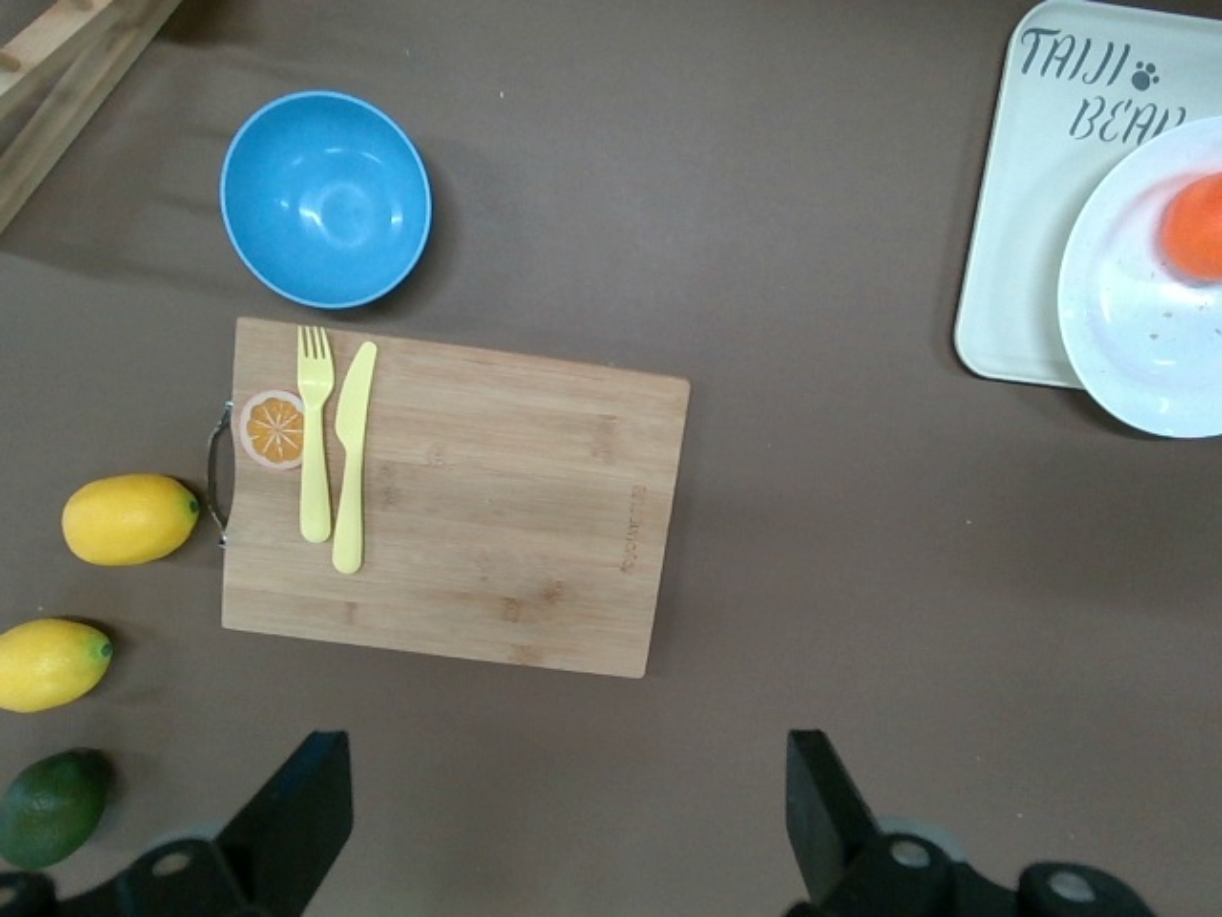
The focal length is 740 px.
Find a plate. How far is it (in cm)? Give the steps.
Position in the image: (1138, 325)
Endpoints: (1139, 148), (1139, 428)
Apparent span = 428 - 148 = 280 px
Physical span: about 20.7 cm
Distance = focal length * physical span / apparent span = 740 * 20.7 / 280 = 54.7 cm
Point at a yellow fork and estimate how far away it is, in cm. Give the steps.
Position in the image: (316, 371)
Endpoints: (316, 327), (316, 541)
Apparent span = 541 - 327 = 214 px
Physical span: about 15.7 cm
Distance = focal length * physical span / apparent span = 740 * 15.7 / 214 = 54.3 cm
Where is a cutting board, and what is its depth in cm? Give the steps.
Position in the image: (520, 472)
Endpoints: (235, 472), (668, 532)
Apparent span = sqrt((668 - 235)^2 + (532 - 472)^2) = 437 px
Physical span: about 32.4 cm
Distance = focal length * physical span / apparent span = 740 * 32.4 / 437 = 54.9 cm
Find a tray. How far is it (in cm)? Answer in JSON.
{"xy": [1100, 77], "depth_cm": 53.0}
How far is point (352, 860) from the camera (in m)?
0.61
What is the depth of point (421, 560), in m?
0.56
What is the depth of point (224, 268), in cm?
52.9
